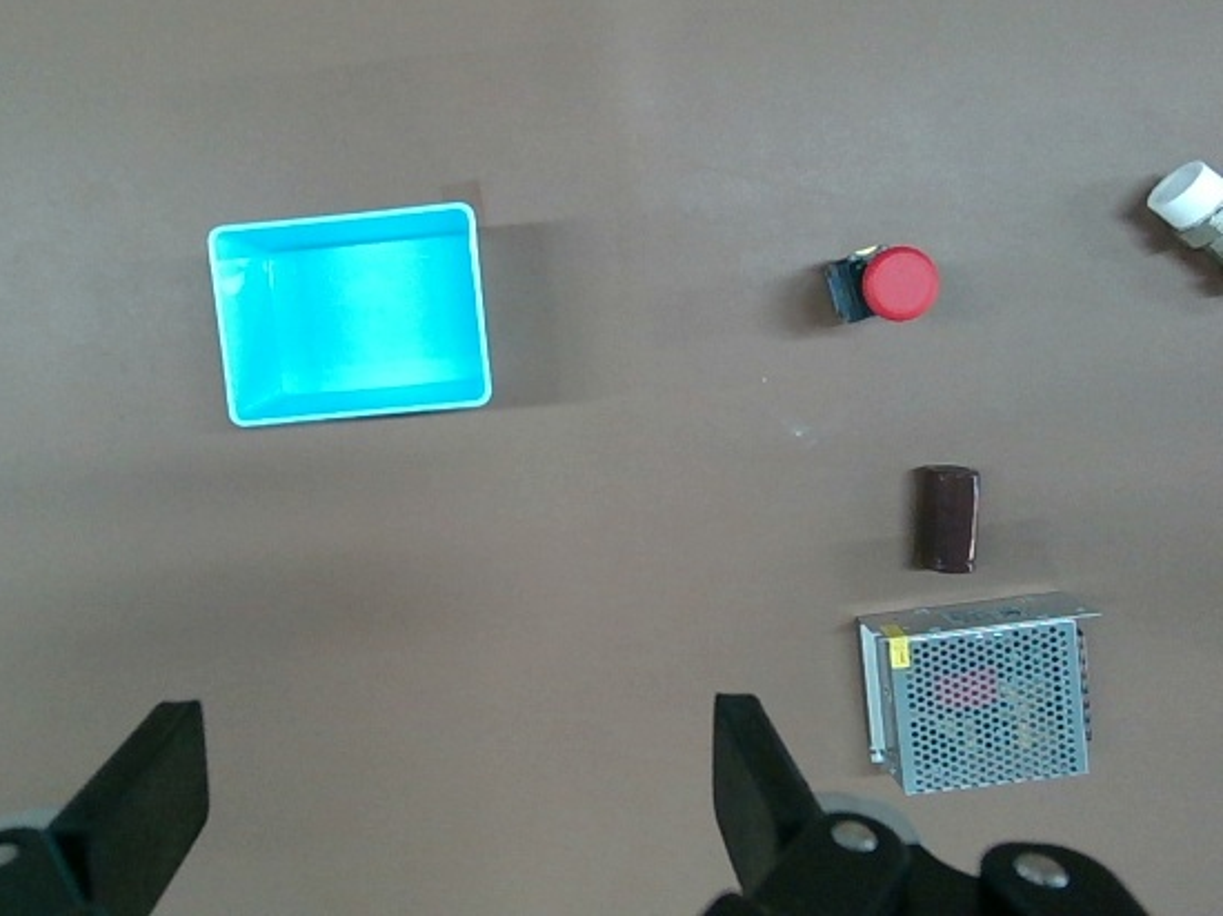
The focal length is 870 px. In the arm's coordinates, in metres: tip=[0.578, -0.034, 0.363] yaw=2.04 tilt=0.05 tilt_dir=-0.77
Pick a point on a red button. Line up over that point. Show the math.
Red button: at (899, 281)
Going straight down, the gripper lands at: (530, 429)
Error right in the image ~ 0.195 m
Error up in the image ~ 0.086 m
Image right, in the arm's axes = (cos(yaw), sin(yaw)) = (cos(2.04), sin(2.04)) = (-0.452, 0.892)
Image up, in the arm's axes = (-sin(yaw), cos(yaw)) = (-0.892, -0.452)
Move = error right * image right + error up * image up = 0.195 * (-0.452, 0.892) + 0.086 * (-0.892, -0.452) = (-0.165, 0.135) m
New position = tip + move = (0.578, -0.034) + (-0.165, 0.135) = (0.413, 0.101) m
Length of the move = sqrt((-0.165)**2 + 0.135**2) = 0.213 m
Already lined up (within 0.02 m)? 0.213 >= 0.02, so no
